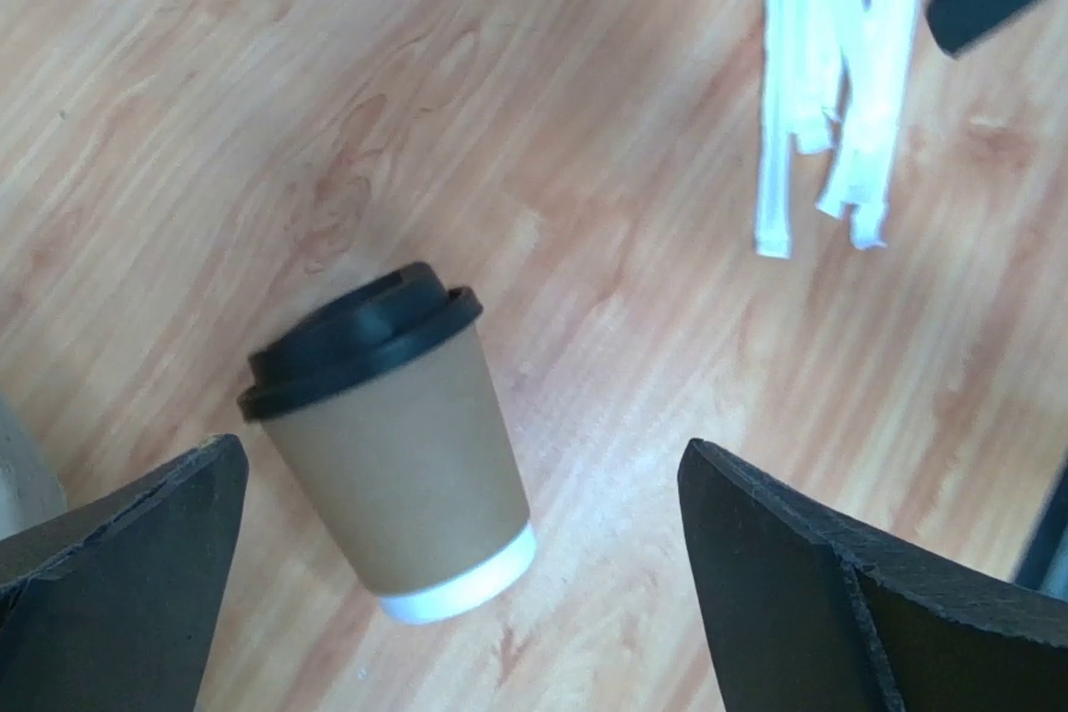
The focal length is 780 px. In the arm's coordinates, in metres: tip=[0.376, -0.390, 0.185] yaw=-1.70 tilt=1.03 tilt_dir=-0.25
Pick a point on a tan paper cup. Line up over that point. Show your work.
Tan paper cup: at (372, 399)
Going straight down, the gripper lands at: (402, 468)
Error right in the picture ≈ -0.011 m
Error up in the picture ≈ 0.020 m
Picture right, in the arm's axes = (cos(yaw), sin(yaw)) = (cos(-1.70), sin(-1.70)) = (-0.129, -0.992)
Picture up, in the arm's axes = (-sin(yaw), cos(yaw)) = (0.992, -0.129)
Move = error right × picture right + error up × picture up = -0.011 × (-0.129, -0.992) + 0.020 × (0.992, -0.129) = (0.021, 0.008) m
Target = tip + move = (0.376, -0.390) + (0.021, 0.008) = (0.397, -0.382) m
Length of the move = √(0.021² + 0.008²) = 0.022 m
Lined up before moving (within 0.02 m)? 0.022 ≥ 0.02, so no
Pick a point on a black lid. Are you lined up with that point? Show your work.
Black lid: at (383, 324)
Going straight down, the gripper lands at: (402, 468)
Error right in the picture ≈ -0.008 m
Error up in the picture ≈ 0.042 m
Picture right, in the arm's axes = (cos(yaw), sin(yaw)) = (cos(-1.70), sin(-1.70)) = (-0.129, -0.992)
Picture up, in the arm's axes = (-sin(yaw), cos(yaw)) = (0.992, -0.129)
Move = error right × picture right + error up × picture up = -0.008 × (-0.129, -0.992) + 0.042 × (0.992, -0.129) = (0.043, 0.003) m
Target = tip + move = (0.376, -0.390) + (0.043, 0.003) = (0.419, -0.387) m
Length of the move = √(0.043² + 0.003²) = 0.043 m
Lined up (within 0.02 m)? 0.043 ≥ 0.02, so no
